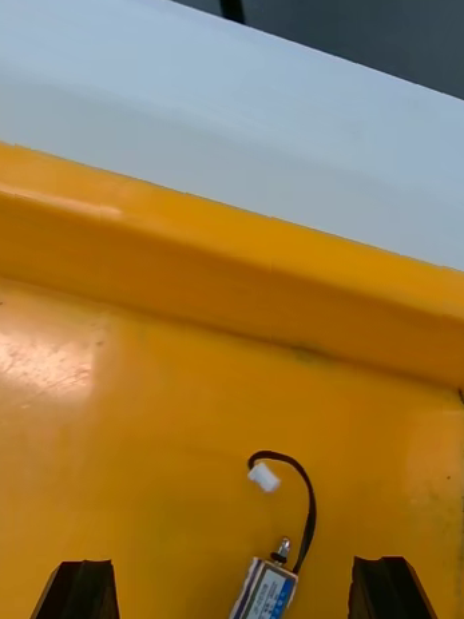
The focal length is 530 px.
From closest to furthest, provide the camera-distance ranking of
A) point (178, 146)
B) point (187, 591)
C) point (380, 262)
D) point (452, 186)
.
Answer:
point (380, 262) < point (187, 591) < point (178, 146) < point (452, 186)

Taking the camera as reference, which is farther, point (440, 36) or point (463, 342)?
point (440, 36)

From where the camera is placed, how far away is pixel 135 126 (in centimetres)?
22.7

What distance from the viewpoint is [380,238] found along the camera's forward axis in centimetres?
23.5

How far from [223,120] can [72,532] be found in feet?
0.583

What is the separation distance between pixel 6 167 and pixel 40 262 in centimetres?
4.2

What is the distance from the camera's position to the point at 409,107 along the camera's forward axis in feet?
0.854

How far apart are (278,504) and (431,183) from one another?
0.163 m

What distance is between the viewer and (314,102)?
24.9cm

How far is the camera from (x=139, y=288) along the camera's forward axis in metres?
0.181

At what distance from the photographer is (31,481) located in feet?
0.585

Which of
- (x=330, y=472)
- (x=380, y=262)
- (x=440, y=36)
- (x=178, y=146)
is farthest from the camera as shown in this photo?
(x=440, y=36)

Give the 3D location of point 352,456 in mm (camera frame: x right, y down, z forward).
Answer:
(47, 58, 203)

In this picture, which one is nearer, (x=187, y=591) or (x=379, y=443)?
(x=187, y=591)

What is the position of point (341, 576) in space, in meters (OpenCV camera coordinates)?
(0.041, 0.099, 0.190)

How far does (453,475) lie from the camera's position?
20.8cm

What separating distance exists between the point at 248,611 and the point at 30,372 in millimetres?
110

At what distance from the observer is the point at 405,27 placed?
44.95 inches

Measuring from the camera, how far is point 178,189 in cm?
22.2

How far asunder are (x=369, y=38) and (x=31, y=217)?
1162mm

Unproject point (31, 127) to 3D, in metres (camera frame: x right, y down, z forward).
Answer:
(-0.082, -0.074, 0.217)

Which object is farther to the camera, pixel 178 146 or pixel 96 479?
pixel 178 146

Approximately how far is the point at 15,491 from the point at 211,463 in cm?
6.8
